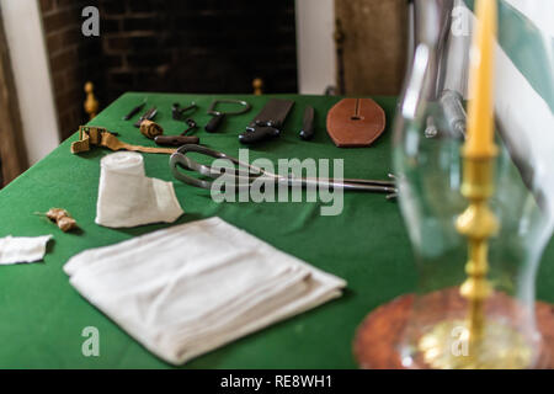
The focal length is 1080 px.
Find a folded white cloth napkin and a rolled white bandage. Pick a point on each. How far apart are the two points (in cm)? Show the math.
Folded white cloth napkin: pixel (197, 287), depth ≈ 121.0 cm
Rolled white bandage: pixel (133, 193), depth ≈ 139.7 cm
Offset across the image ≈ 14.3 cm
Depth offset = 139.7 − 121.0 = 18.7 cm
Distance = √(offset across the image² + depth offset²) = √(14.3² + 18.7²) = 23.5 cm
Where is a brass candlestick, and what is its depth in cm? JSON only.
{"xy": [475, 289], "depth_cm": 106.1}
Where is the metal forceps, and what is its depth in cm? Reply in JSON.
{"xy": [261, 174], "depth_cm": 152.2}
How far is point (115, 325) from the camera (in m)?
1.186
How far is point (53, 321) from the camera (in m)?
1.202
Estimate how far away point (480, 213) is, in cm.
103.0
